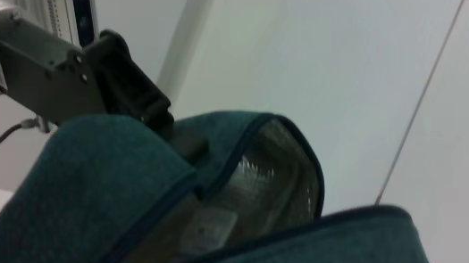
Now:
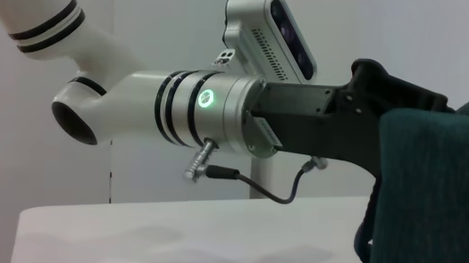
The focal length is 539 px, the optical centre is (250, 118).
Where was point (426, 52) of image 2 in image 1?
[310, 102]
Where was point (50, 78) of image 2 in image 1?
out of view
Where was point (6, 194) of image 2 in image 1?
out of view
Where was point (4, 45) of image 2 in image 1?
out of view
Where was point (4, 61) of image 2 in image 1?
out of view
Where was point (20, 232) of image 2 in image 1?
out of view
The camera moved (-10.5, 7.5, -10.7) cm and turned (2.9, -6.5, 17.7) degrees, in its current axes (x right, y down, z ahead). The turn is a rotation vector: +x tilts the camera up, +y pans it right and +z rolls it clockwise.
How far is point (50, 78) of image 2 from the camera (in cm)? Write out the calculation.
In image 1: out of view, so can't triangulate
Depth by eye ≈ 125.0 cm
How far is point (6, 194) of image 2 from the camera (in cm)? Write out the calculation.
In image 1: out of view, so can't triangulate
Depth by eye ≈ 125.8 cm
